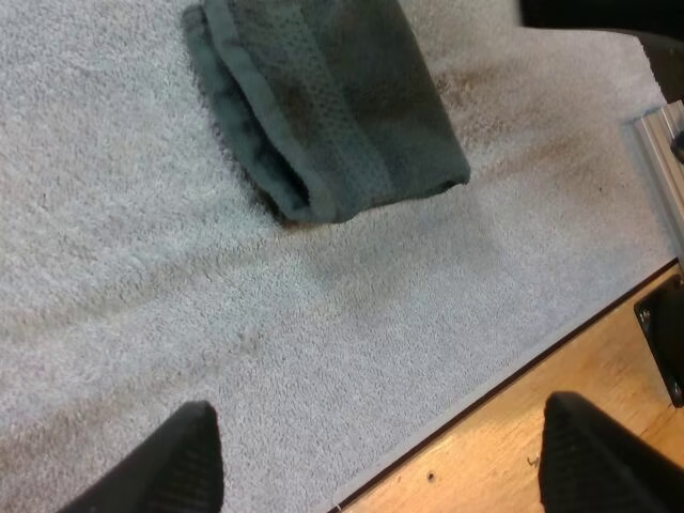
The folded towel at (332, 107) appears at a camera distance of 37.2 cm.
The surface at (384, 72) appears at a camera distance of 40.4 cm.
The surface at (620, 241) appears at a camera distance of 52.5 cm.
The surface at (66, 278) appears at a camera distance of 29.4 cm.
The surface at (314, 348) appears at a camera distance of 35.4 cm.
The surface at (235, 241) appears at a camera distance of 34.0 cm.
